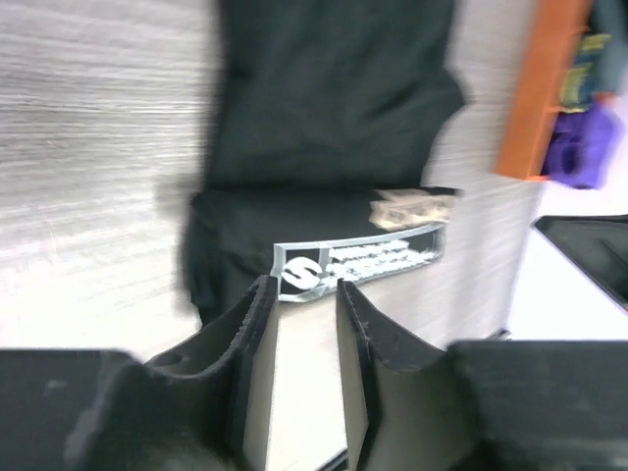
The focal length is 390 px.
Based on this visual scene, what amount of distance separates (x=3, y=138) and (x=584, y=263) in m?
0.371

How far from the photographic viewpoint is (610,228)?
0.293m

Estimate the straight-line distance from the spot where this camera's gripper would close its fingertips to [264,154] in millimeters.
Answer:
110

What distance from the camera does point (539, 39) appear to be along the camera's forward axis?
1.436 feet

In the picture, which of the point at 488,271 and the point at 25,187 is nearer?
the point at 25,187

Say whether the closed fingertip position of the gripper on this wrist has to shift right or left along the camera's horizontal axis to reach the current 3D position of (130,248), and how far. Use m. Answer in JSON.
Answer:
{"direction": "left", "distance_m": 0.098}

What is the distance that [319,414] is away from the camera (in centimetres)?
39.5

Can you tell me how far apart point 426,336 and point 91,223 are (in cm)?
43.9

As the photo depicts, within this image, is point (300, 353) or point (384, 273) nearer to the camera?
point (384, 273)

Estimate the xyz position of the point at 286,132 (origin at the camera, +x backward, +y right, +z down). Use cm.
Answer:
(-23.5, -1.8, -6.4)

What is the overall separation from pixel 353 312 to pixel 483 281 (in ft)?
1.832

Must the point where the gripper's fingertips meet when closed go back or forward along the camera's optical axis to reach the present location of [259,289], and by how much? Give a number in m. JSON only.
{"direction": "back", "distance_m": 0.026}

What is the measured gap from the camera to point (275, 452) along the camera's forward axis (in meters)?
0.363

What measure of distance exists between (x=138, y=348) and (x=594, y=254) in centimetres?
33.3

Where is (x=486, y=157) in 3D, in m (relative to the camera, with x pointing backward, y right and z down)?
(-0.473, 0.211, -0.099)

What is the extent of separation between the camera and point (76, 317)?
7.98 inches

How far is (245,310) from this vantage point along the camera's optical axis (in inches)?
4.07

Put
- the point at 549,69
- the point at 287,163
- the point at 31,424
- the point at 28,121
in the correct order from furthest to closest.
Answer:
the point at 549,69 > the point at 287,163 > the point at 28,121 > the point at 31,424

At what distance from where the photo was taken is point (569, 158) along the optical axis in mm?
489

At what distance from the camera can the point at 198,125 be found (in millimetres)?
216

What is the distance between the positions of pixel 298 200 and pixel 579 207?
627 mm

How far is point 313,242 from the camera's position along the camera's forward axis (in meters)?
0.234

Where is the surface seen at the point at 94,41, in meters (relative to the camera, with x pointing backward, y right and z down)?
(-0.172, -0.099, -0.088)

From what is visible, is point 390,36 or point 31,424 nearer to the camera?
point 31,424

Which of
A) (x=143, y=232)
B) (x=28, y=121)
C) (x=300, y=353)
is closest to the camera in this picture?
(x=28, y=121)

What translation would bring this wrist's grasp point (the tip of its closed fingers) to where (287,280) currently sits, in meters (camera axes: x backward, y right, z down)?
(-0.082, -0.013, 0.007)

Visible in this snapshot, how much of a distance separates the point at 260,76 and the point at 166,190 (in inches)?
3.20
